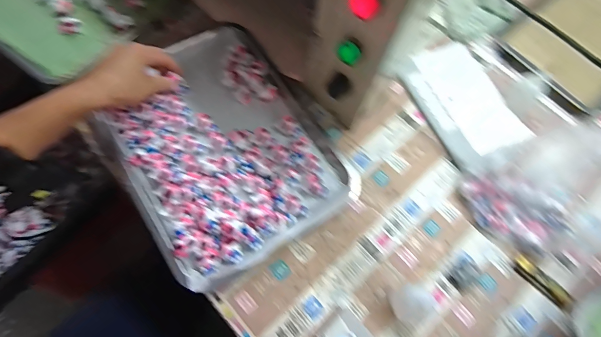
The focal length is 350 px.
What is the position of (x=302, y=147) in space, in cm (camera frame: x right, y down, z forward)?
(0.3, -2.9, 47.3)

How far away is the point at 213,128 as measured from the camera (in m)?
0.48

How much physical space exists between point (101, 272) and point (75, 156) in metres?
0.28

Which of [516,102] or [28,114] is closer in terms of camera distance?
[28,114]

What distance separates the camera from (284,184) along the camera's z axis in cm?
44.8

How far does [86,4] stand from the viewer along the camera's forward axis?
0.58m

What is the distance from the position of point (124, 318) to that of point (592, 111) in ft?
2.65

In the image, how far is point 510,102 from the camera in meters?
0.54

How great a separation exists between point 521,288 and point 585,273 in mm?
94

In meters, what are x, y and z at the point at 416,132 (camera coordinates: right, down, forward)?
(0.175, -0.054, 0.524)

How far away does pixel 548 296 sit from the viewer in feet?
1.46

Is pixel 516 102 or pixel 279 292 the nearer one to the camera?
pixel 279 292

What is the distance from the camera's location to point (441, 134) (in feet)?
1.73

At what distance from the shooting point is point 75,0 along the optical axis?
1.881ft

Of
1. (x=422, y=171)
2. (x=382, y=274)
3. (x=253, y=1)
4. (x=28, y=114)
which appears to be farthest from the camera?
(x=253, y=1)

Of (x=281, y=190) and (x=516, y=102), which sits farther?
(x=516, y=102)

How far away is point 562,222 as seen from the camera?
0.46 metres

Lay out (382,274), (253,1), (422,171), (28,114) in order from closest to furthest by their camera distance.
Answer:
1. (28,114)
2. (382,274)
3. (422,171)
4. (253,1)

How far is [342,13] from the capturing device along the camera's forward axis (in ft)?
1.22

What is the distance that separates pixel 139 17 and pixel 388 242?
19.88 inches

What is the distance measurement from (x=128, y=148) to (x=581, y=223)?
0.63 m

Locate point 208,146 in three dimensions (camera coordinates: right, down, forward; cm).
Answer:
(-12.4, -3.0, 47.0)

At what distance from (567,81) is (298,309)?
574 mm
